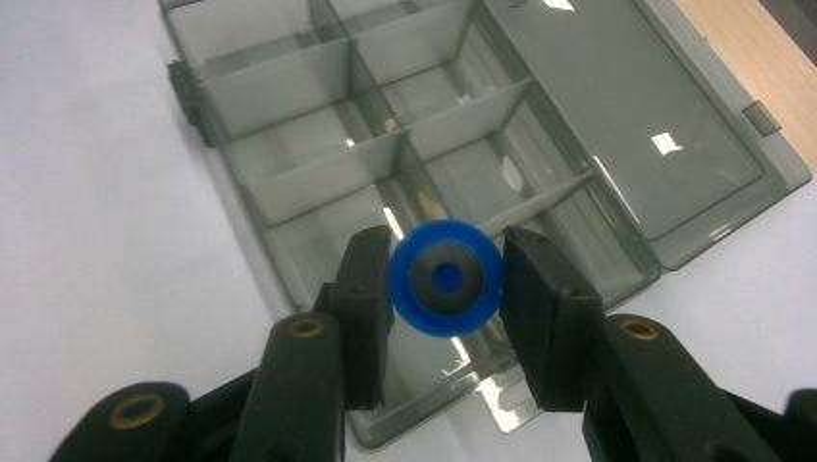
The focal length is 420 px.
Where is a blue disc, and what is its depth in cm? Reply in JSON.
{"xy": [446, 243], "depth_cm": 8.8}
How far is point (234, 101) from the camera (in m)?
0.174
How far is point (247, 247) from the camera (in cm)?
18.3
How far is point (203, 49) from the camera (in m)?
0.199
